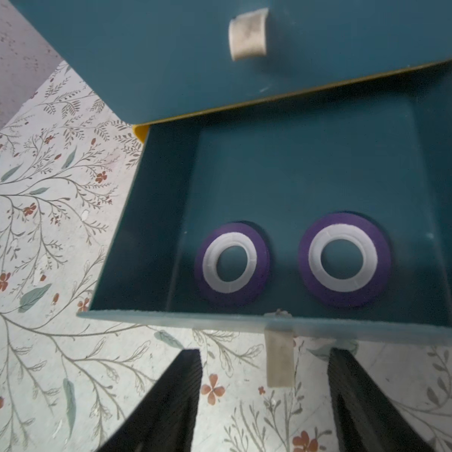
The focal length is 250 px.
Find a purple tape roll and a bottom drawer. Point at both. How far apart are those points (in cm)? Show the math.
Purple tape roll: pixel (350, 292), depth ≈ 15.0 cm
Bottom drawer: pixel (451, 298), depth ≈ 13.8 cm
Gap in the image plane ≈ 5.1 cm
Depth gap = 15.0 - 13.8 = 1.2 cm
Total distance = √(gap in the image plane² + depth gap²) = √(5.1² + 1.2²) = 5.2 cm
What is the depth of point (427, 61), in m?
0.112
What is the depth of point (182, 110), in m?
0.143
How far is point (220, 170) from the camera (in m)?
0.222
